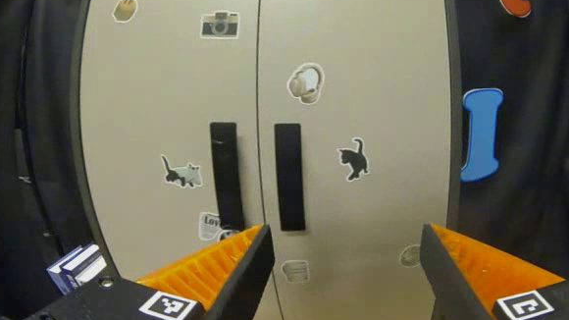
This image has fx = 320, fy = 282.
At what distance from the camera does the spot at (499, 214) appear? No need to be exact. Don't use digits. Thirty-three inches.
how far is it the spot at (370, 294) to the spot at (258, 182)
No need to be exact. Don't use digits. Ten inches.
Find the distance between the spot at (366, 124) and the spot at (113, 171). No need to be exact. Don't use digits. Thirteen inches.
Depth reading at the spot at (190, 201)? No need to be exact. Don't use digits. Fifteen inches.
